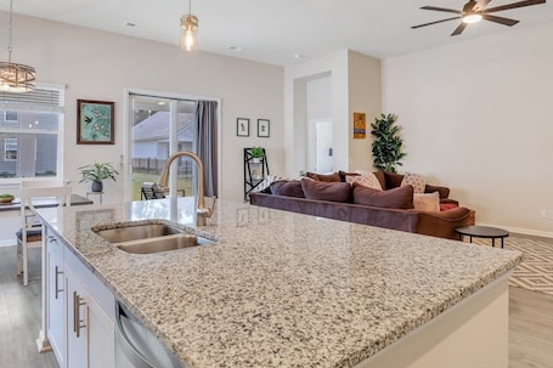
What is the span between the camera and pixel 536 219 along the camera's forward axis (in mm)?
5199

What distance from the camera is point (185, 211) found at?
2080 millimetres

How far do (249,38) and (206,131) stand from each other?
1.87 meters

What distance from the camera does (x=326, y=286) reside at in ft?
2.99

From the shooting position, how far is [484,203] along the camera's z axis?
225 inches

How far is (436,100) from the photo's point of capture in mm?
6201

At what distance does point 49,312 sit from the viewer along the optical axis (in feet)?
7.22

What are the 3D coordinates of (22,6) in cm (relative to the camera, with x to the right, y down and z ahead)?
(-320, -224, 449)

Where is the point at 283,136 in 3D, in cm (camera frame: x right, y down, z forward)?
(16, -101, 750)

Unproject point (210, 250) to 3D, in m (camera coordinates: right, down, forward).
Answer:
(-0.23, 0.23, 1.26)

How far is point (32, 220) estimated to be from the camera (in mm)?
4056

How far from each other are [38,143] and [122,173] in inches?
45.9

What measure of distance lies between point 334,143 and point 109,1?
13.5 ft

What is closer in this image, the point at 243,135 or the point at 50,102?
the point at 50,102

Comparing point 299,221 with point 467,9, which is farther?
point 467,9

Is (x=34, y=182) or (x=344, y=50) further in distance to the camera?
(x=344, y=50)

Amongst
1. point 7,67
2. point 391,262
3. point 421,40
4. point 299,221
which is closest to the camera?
point 391,262

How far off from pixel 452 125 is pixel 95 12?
5721mm

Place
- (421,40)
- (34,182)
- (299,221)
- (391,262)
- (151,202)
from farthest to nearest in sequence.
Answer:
(421,40) → (34,182) → (151,202) → (299,221) → (391,262)

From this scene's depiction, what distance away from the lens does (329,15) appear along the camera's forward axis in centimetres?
478

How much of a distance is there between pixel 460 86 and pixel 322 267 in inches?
235

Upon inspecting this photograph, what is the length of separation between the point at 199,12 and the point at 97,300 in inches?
173

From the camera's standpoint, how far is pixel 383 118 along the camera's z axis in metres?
6.83
